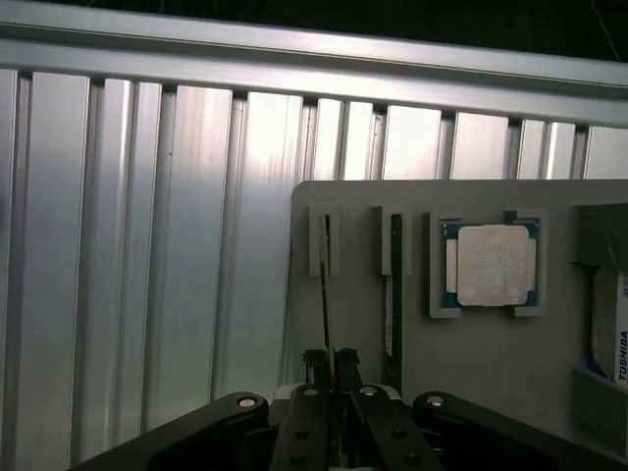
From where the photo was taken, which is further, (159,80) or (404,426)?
(159,80)

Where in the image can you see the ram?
[325,285]

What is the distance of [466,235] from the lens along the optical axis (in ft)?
0.663

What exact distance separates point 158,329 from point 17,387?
0.088 m

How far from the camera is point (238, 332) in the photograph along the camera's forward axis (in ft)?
0.727

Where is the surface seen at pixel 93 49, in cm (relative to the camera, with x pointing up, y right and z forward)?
(10.7, -12.3, 21.4)

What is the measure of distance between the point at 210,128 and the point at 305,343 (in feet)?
0.435

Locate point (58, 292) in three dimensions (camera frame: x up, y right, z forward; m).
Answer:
(-0.030, -0.145, 0.218)

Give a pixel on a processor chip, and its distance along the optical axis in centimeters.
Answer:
(488,265), 20.3 centimeters

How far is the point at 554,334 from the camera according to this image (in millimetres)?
219

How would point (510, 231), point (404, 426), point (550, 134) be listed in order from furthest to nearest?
point (550, 134), point (510, 231), point (404, 426)

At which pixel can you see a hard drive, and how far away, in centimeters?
(613, 329), 19.7 centimeters

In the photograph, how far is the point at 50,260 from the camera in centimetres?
21.7

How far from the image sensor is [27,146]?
0.704 feet

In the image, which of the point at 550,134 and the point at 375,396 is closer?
the point at 375,396

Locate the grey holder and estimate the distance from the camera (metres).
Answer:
(471, 363), 0.218 metres

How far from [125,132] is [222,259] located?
9.0 centimetres

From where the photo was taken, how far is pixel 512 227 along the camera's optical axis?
0.665 feet

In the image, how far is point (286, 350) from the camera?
22.3 centimetres

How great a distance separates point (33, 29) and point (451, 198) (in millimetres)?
249

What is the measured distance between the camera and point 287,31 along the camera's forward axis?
0.215 meters
